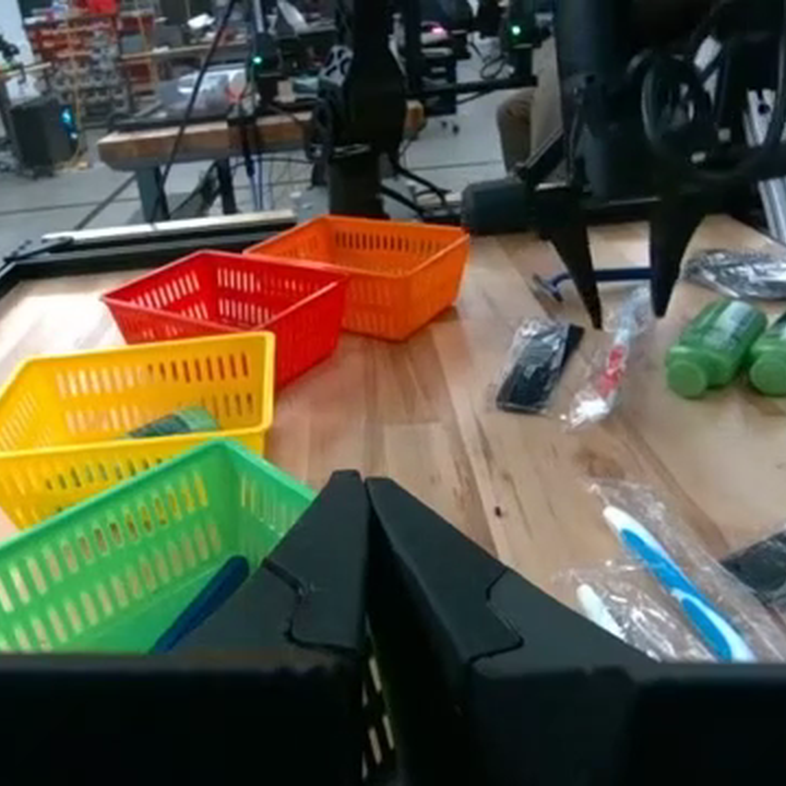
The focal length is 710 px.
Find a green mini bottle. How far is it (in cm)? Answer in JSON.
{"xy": [704, 359], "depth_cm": 44.8}
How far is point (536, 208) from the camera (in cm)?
48.0
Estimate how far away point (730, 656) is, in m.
0.272
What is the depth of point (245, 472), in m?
0.336
